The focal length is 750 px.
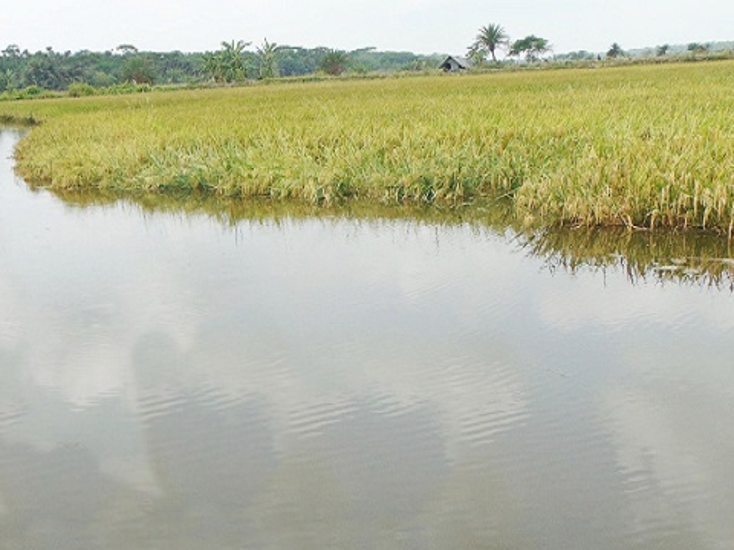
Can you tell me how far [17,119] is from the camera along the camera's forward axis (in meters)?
31.2

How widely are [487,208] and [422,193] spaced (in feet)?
3.07

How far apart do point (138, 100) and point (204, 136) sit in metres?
21.2

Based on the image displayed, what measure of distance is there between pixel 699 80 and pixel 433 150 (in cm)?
1436

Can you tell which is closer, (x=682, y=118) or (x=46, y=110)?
(x=682, y=118)

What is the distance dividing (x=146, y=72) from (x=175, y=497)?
76.3 meters

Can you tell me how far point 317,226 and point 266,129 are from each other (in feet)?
16.4

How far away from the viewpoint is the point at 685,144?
297 inches

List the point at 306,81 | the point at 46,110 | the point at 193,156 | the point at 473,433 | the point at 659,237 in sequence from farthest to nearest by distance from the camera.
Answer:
the point at 306,81, the point at 46,110, the point at 193,156, the point at 659,237, the point at 473,433

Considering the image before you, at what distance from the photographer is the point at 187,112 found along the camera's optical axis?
19.0m

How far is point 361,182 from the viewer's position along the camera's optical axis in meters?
9.30

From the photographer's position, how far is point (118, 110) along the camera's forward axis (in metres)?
22.2

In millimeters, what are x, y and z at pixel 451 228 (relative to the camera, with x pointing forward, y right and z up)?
(7662, 869, 478)

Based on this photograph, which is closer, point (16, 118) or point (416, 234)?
point (416, 234)

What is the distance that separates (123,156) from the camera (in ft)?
39.5

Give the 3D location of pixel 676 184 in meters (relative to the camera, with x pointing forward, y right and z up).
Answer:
(6.69, 2.78, 0.82)

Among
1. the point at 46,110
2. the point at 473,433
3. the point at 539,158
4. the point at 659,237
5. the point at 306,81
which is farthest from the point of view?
the point at 306,81

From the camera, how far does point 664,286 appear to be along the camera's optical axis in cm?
535

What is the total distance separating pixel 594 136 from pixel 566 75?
2588 cm

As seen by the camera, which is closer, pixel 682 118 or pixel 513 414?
pixel 513 414

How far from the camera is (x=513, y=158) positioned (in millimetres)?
9035

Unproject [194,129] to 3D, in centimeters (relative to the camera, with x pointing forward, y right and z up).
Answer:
(1369, -313, 266)

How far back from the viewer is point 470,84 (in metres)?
27.7
